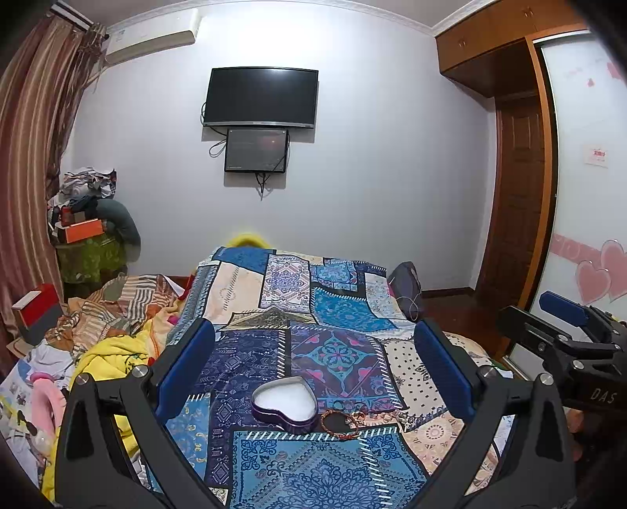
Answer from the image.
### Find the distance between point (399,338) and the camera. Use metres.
0.56 metres

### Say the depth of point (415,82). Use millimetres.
1471 millimetres

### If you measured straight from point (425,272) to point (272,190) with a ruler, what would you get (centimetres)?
146 centimetres

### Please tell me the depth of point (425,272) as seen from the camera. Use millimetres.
1974 millimetres

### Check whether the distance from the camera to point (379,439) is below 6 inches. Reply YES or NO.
NO

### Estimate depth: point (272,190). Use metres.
1.57 metres

